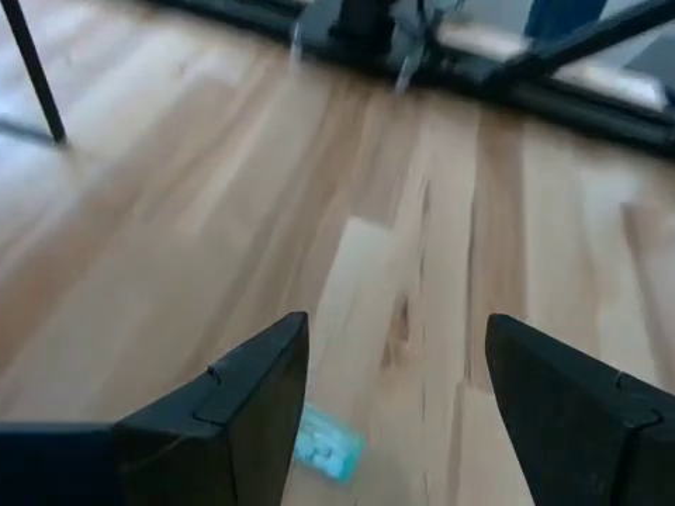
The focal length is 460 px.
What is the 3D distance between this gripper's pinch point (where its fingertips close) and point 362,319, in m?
0.16

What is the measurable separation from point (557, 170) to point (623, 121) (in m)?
0.11

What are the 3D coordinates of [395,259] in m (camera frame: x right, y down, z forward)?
(0.039, 0.004, 0.304)

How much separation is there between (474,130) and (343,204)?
0.556 feet

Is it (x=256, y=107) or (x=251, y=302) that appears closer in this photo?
(x=251, y=302)

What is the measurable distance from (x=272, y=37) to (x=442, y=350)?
1.147 feet

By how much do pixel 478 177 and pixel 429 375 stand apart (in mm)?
188

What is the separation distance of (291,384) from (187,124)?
314 mm

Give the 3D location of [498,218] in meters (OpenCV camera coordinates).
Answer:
(0.124, -0.026, 0.344)

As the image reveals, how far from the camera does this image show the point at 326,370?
0.25 metres

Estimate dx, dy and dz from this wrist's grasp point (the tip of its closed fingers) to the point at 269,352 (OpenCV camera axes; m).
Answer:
(-0.029, -0.002, -0.027)

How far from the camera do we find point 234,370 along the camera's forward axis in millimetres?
74

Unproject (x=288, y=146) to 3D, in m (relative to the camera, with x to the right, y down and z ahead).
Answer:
(-0.037, -0.083, 0.358)

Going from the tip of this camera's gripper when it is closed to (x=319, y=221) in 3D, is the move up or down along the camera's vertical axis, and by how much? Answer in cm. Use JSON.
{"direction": "up", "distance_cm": 4.2}

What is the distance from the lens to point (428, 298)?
287 mm

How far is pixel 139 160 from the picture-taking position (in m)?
0.32

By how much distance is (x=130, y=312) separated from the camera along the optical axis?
0.826 feet

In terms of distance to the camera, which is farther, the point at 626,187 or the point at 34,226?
the point at 626,187

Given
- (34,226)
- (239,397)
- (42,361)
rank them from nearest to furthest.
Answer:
(239,397) < (42,361) < (34,226)

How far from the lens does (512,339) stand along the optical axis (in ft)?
0.29

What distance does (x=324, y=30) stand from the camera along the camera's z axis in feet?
1.43

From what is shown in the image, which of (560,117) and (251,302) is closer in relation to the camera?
(251,302)

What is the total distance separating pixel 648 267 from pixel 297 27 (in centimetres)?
36.9

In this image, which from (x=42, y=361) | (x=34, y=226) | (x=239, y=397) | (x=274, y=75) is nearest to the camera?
(x=239, y=397)

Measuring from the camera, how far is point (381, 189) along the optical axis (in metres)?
0.34

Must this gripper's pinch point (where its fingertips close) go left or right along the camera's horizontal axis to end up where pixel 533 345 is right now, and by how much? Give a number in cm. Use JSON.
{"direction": "right", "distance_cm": 2.1}

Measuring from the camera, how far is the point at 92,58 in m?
0.39
